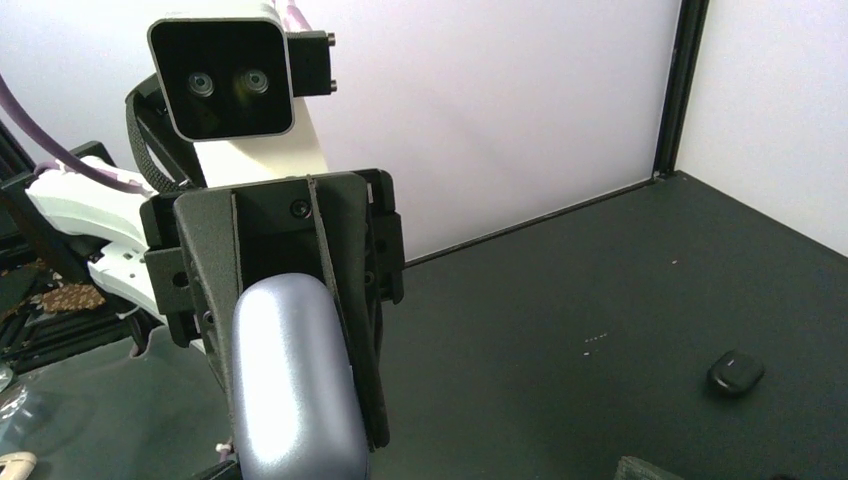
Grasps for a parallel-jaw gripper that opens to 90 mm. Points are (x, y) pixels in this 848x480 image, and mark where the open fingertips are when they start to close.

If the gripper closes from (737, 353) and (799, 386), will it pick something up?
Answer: No

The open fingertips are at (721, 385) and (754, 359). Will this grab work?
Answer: No

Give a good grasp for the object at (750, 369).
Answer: [[705, 362], [762, 397]]

